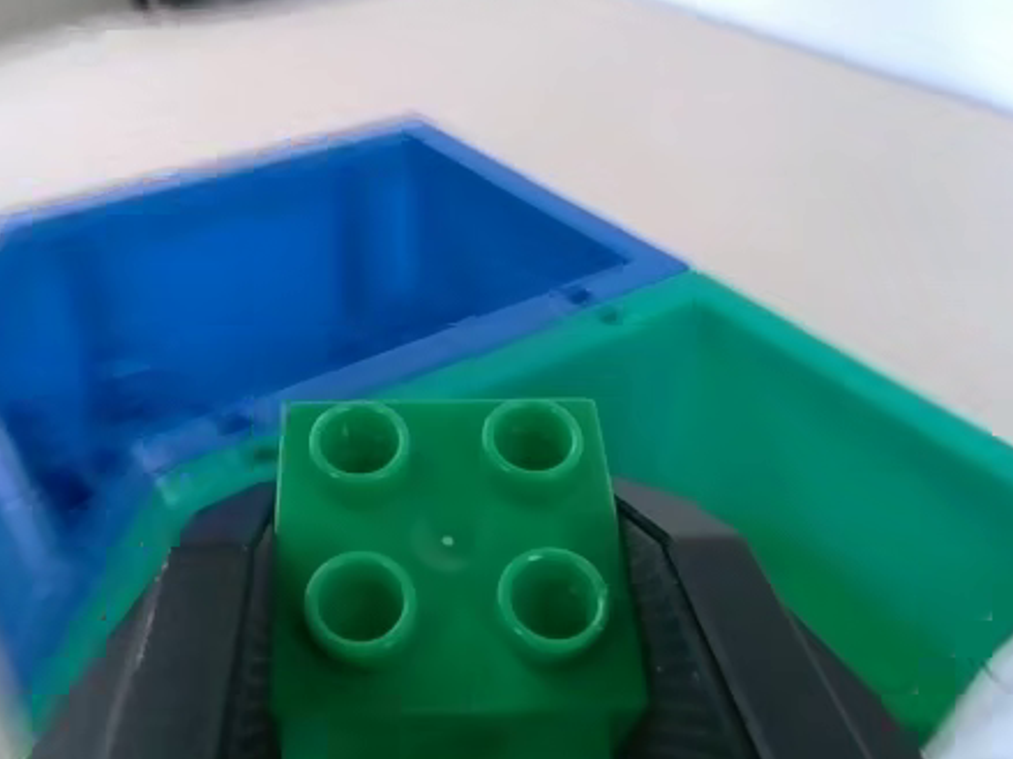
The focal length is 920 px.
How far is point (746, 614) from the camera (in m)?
0.067
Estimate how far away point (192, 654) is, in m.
0.064
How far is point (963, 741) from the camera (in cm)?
13.3
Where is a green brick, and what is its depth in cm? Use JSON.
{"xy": [455, 630], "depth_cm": 7.7}
